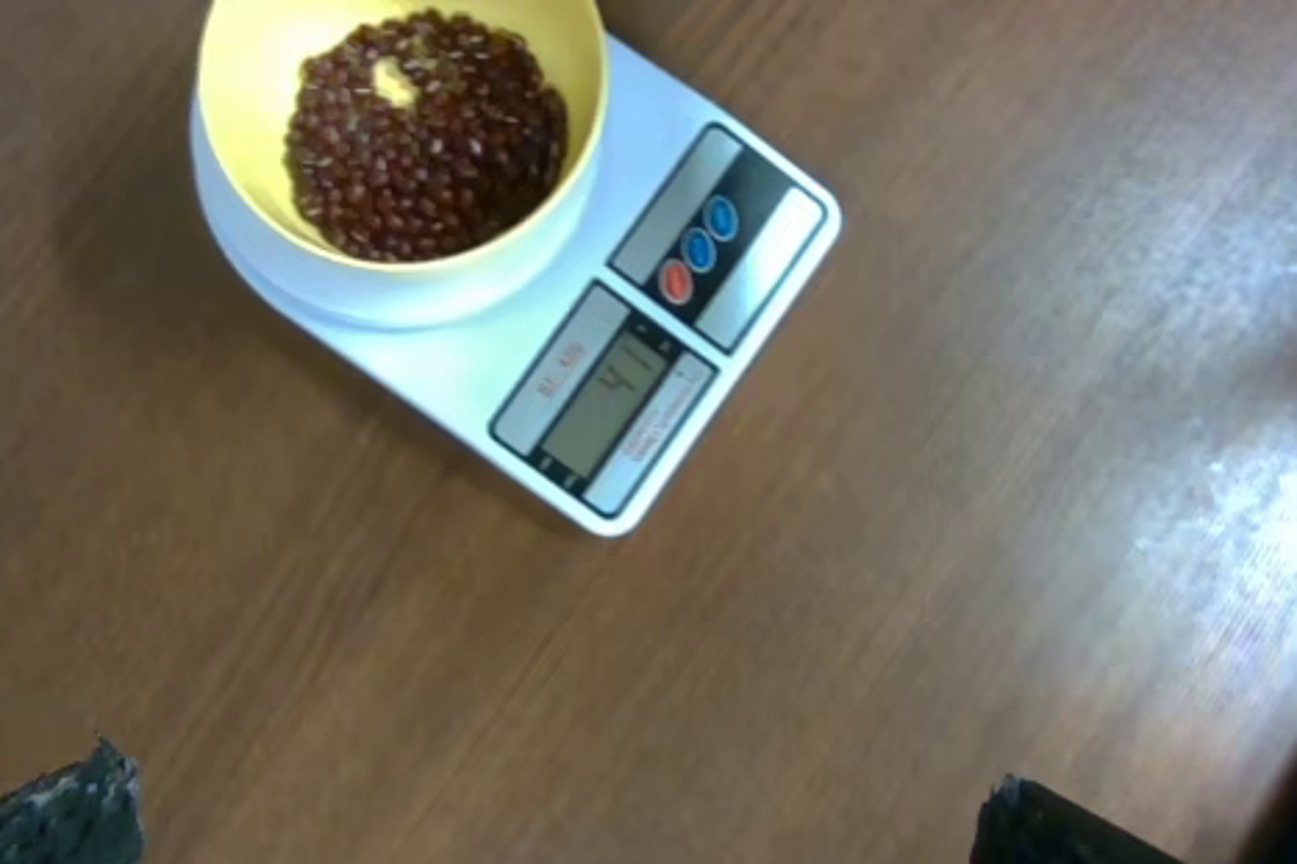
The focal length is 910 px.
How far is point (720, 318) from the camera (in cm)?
32.4
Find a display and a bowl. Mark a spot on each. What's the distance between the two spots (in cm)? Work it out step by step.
Display: pixel (615, 390), depth ≈ 31.9 cm
Bowl: pixel (270, 40), depth ≈ 28.5 cm
Gap across the image ≈ 15.5 cm
Depth gap = 31.9 - 28.5 = 3.4 cm
Total distance = sqrt(gap across the image^2 + depth gap^2) = sqrt(15.5^2 + 3.4^2) = 15.9 cm
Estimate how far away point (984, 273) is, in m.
0.345
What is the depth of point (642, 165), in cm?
32.3
